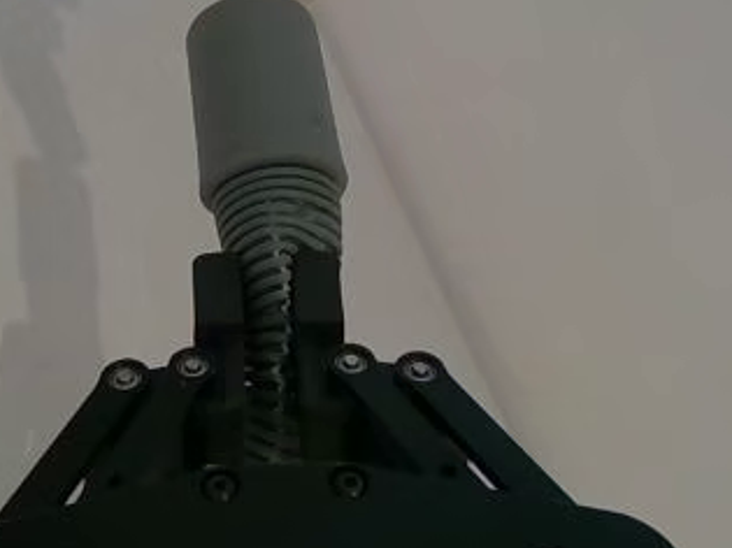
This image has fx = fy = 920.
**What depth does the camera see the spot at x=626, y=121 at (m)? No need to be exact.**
0.55 m.

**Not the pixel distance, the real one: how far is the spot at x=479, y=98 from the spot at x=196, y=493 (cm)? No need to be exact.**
50 cm.

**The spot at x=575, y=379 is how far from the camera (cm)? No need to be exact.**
55 cm.

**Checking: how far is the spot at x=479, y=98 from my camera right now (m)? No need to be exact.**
0.59 m.

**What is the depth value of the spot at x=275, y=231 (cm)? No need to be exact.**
17 cm.

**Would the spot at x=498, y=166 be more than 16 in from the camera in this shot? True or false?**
True.

